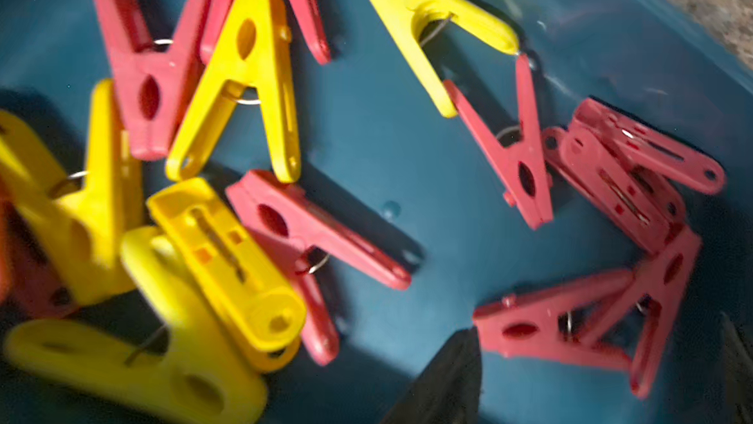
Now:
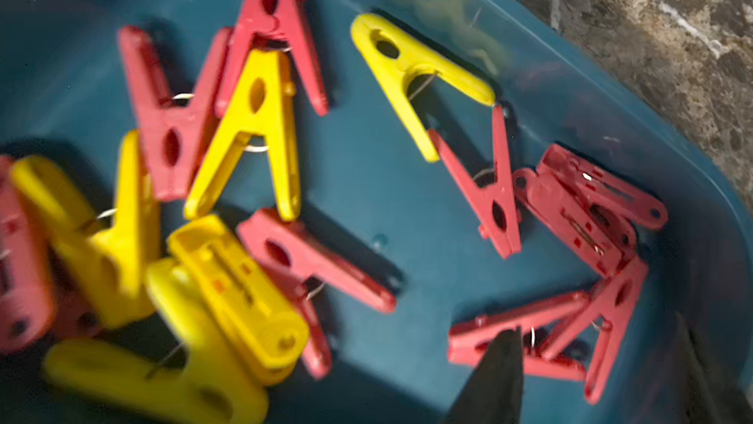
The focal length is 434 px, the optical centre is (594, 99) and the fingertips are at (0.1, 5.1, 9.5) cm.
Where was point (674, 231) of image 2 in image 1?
[732, 196]
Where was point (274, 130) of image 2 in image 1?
[267, 80]
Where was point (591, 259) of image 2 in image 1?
[635, 230]
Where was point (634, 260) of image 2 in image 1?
[684, 231]
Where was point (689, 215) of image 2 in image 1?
out of view
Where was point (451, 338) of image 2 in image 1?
[475, 320]
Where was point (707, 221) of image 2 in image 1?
out of view
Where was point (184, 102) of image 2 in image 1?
[164, 47]
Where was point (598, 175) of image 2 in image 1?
[640, 133]
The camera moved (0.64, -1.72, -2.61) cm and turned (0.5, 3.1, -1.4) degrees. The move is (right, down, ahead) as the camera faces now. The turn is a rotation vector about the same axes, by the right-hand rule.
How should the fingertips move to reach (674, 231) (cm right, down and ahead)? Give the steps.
In image 1: (732, 196)
Lens distortion: small, but non-square pixels can throw off triangulation
Estimated depth: about 18.8 cm
Right of the camera: about 3.5 cm
Down from the camera: about 5.3 cm
Offset = (right, down, depth) - fingertips = (3.5, 5.3, 18.8) - (0.1, 5.1, 9.5) = (3.4, 0.2, 9.3) cm
Between the fingers? no
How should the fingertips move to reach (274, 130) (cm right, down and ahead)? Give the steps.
In image 1: (267, 80)
Lens distortion: small
Corrected for the turn = (267, 80) rotated by (-0.5, -3.1, 1.4) degrees = (229, 74)
Disparity in y = 74 - 130 = -56 px
Pixels from centre = 74 - 99 = -25 px
Depth = (focal length * move down - pixels from centre * move ahead) / disparity = (434 * (-1.72) - (-25) * (-2.61)) / (-56) = (-746.48 - 65.25) / (-56) = -811.73 / (-56) = 14.5 cm
Right of the camera = (x - centre x) * depth / focal length = (274 - 594) * 14.5 / 434 = -10.7 cm
Down from the camera = (y - centre y) * depth / focal length = (130 - 99) * 14.5 / 434 = 1.0 cm
Offset = (right, down, depth) - fingertips = (-10.7, 1.0, 14.5) - (0.1, 5.1, 9.5) = (-10.8, -4.1, 5.0) cm
Between the fingers? no
